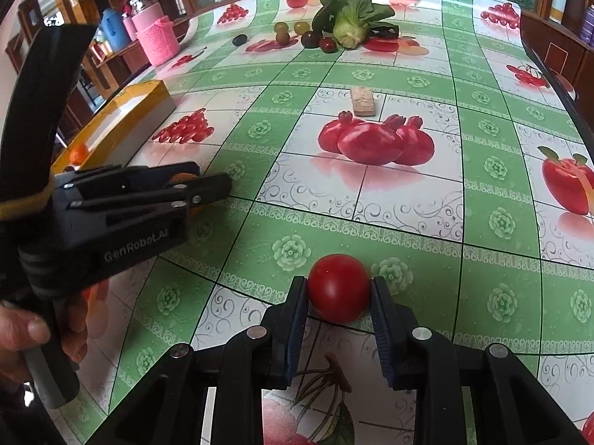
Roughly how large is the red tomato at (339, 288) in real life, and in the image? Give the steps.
True size ≈ 3.2 cm
Edges: (339, 253), (339, 323)
Apparent size = 323 - 253 = 70 px
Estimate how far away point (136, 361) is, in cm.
11.0
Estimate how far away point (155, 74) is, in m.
0.366
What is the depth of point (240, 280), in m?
0.137
